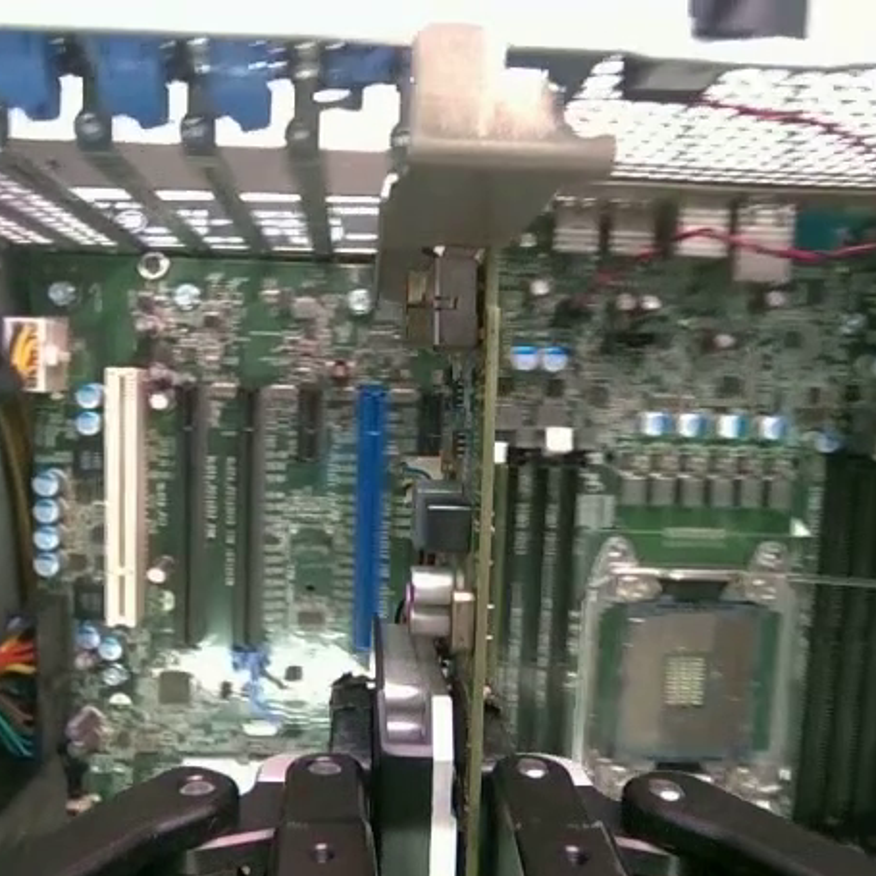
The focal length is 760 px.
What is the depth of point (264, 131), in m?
0.14
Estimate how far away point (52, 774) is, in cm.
23.8
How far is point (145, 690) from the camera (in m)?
0.27
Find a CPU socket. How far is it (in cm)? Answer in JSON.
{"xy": [688, 678], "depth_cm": 26.9}
